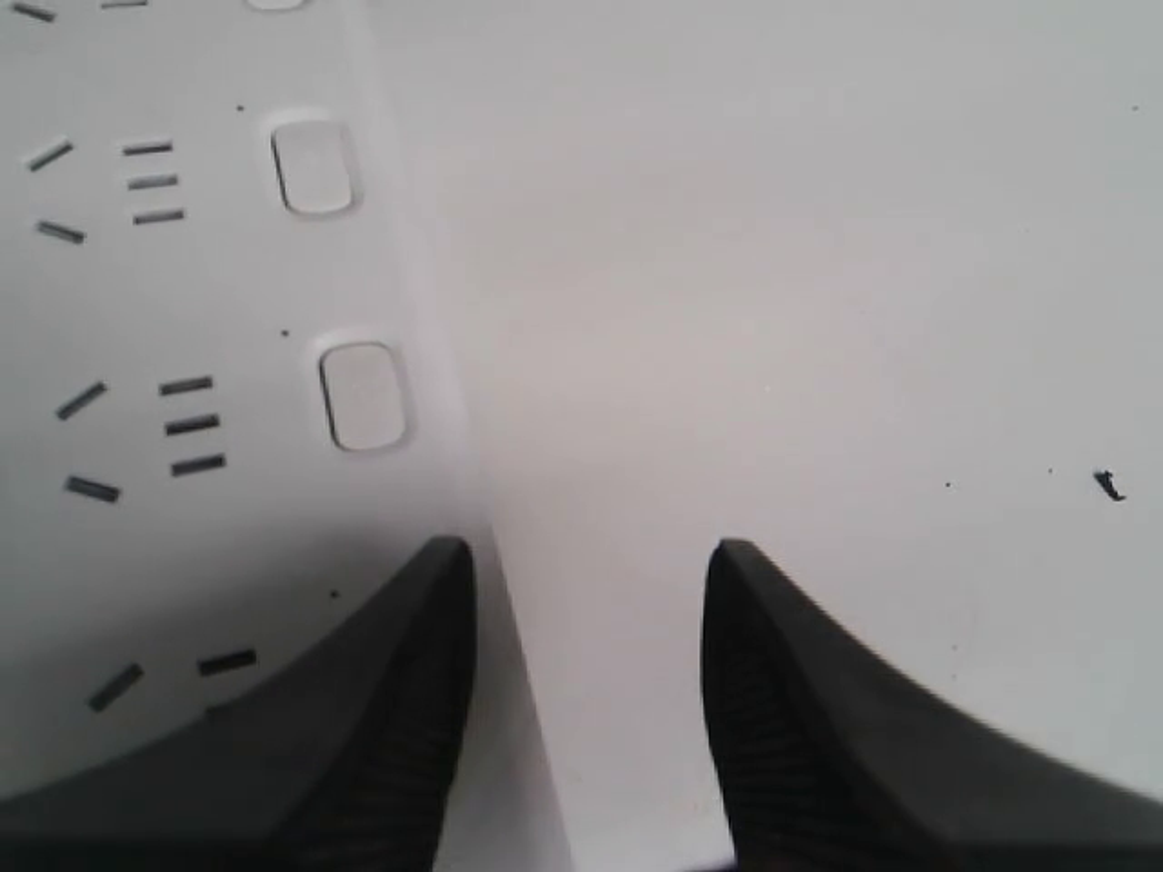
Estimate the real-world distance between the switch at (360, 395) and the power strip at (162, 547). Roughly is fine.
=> It's about 36 millimeters.
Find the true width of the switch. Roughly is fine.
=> The switch: about 13 millimeters.
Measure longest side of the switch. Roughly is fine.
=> It measures roughly 19 millimeters.
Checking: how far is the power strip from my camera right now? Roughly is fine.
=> 132 millimeters or so.
